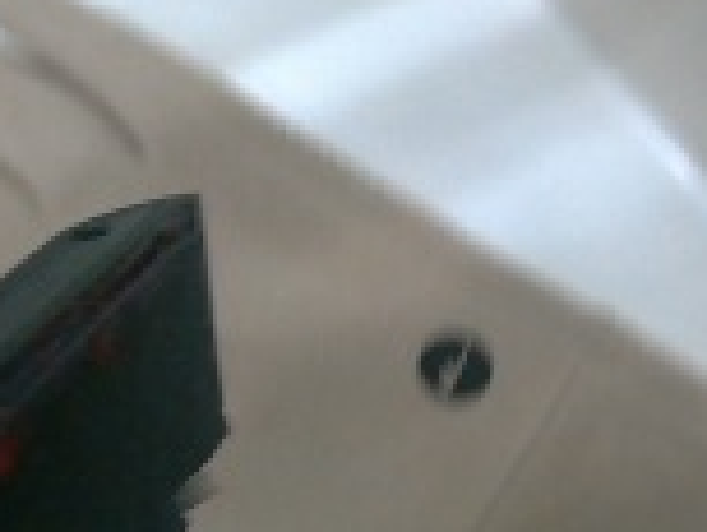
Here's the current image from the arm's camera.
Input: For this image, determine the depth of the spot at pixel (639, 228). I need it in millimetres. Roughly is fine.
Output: ~236 millimetres.
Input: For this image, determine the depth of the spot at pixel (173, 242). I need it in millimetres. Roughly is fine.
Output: ~90 millimetres.
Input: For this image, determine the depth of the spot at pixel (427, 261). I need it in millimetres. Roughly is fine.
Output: ~229 millimetres.
